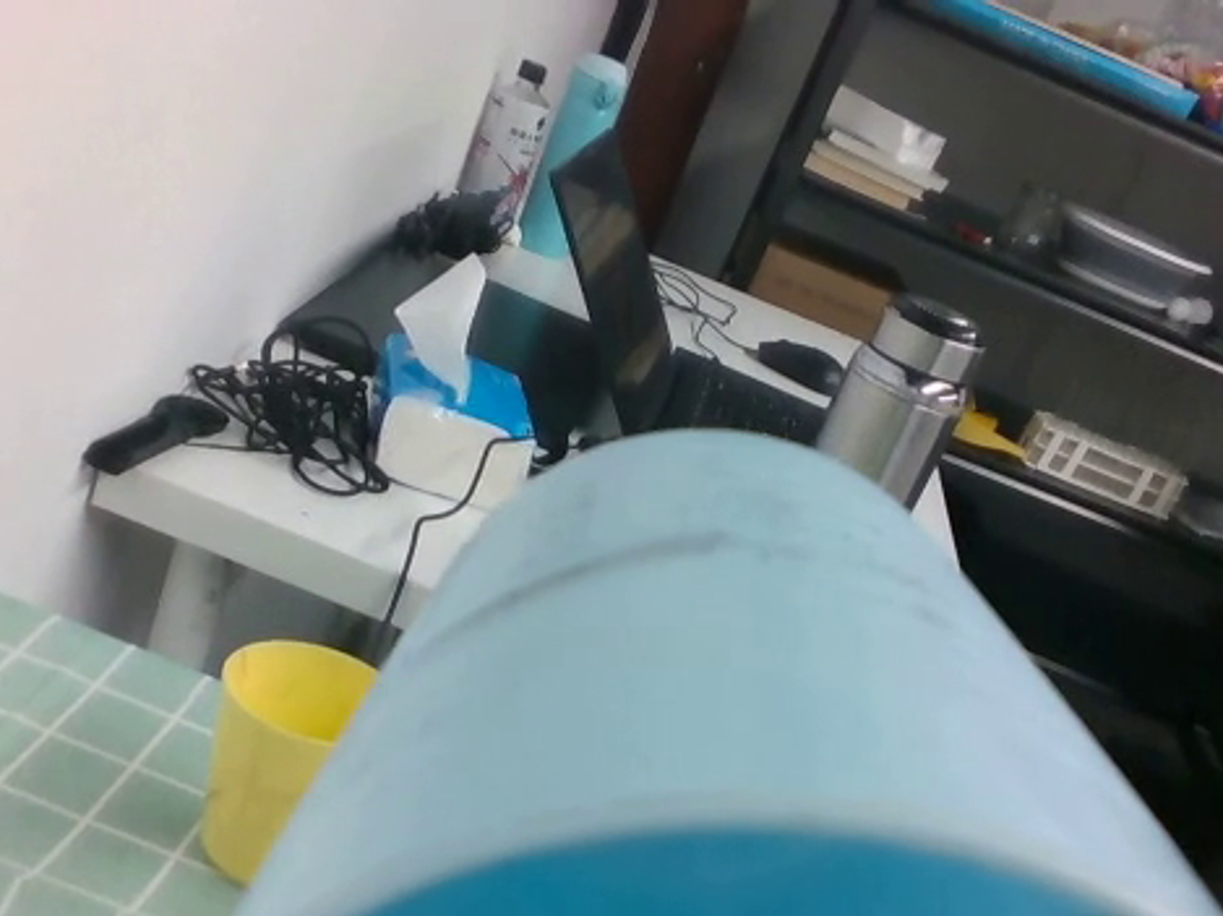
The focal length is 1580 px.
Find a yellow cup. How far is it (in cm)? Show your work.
Location: (282, 745)
Opposite edges: (201, 833), (315, 646)
Size in pixels = √((315 − 201)² + (833 − 646)²) = 219 px
Real size ≈ 9.1 cm
Depth = focal length × real size ÷ size in pixels = 1580 × 9.1 ÷ 219 = 65.7 cm
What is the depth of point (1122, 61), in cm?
289.4
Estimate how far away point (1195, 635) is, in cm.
288.3
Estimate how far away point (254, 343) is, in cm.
119.9
